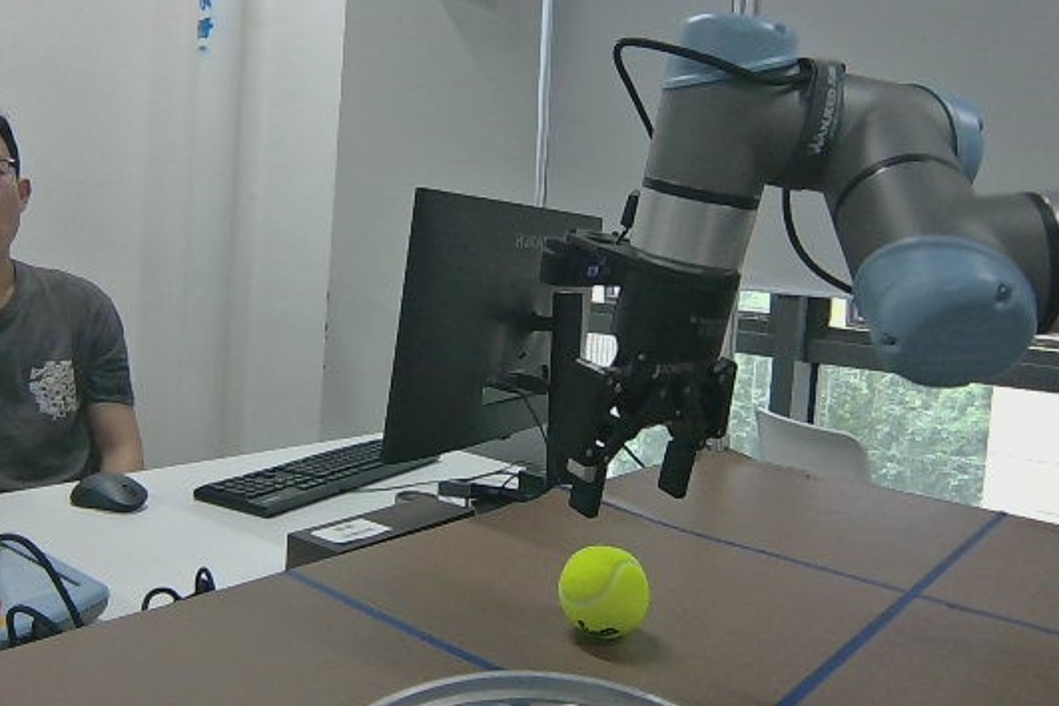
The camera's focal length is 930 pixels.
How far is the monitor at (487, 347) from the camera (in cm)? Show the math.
Physical size ≈ 31.7 cm
Opposite edges: (474, 444), (508, 203)
Size in pixels = √((508 − 474)² + (444 − 203)²) = 243 px
Depth = focal length × physical size / size in pixels = 930 × 31.7 / 243 = 121.3 cm
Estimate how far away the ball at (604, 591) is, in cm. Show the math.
Physical size ≈ 6.3 cm
Opposite edges: (604, 547), (604, 637)
Size in pixels = 637 − 547 = 90 px
Depth = focal length × physical size / size in pixels = 930 × 6.3 / 90 = 65.1 cm
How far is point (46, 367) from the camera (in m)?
1.546
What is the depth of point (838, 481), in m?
1.230
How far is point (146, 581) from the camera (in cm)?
100.2
